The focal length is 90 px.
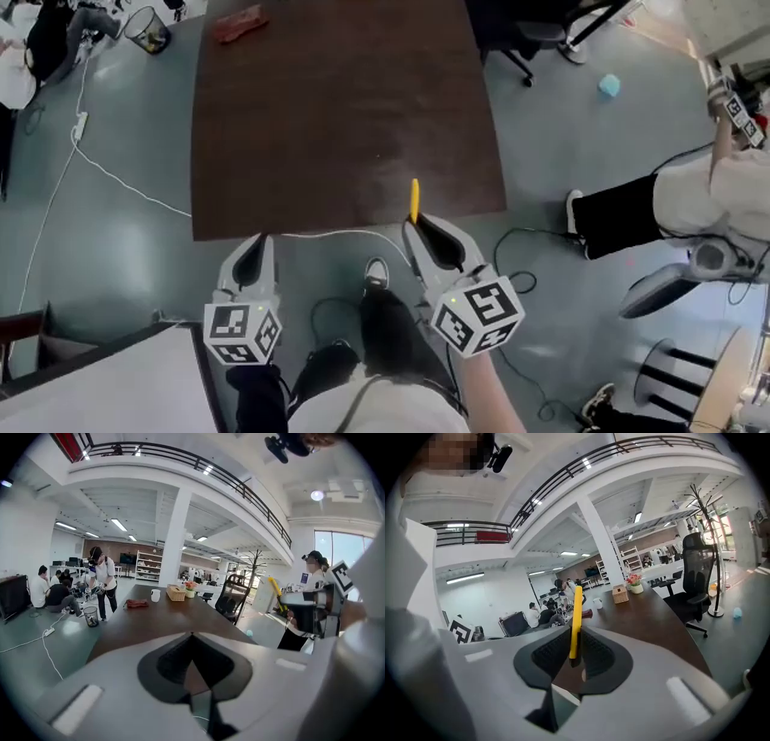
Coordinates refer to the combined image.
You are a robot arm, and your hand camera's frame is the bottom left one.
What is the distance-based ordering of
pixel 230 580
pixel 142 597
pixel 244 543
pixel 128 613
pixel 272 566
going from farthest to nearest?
1. pixel 272 566
2. pixel 244 543
3. pixel 230 580
4. pixel 142 597
5. pixel 128 613

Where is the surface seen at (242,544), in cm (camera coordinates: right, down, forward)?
(200.9, -172.6, 338.9)

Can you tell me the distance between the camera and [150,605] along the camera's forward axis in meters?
0.66

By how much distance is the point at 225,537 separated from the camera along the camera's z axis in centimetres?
317.2

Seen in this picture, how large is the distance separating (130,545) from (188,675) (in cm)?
587.8

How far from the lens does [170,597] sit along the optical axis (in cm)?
85.9

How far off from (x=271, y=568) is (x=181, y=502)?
5.30m

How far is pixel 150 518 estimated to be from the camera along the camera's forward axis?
8.216 ft

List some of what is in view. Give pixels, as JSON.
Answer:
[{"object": "utility knife", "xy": [273, 583]}]

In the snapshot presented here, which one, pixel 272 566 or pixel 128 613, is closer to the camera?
pixel 128 613

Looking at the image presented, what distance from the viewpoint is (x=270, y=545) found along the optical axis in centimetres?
219.6

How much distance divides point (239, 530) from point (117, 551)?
5.86 m

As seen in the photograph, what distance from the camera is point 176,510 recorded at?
1.11 metres

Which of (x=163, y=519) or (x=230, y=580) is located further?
(x=163, y=519)

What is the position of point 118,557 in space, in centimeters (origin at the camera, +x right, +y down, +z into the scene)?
(-406.1, -164.8, 432.5)

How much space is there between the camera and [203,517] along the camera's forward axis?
2.19m

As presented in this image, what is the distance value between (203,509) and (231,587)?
189.3 cm

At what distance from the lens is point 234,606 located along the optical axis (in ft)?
4.31
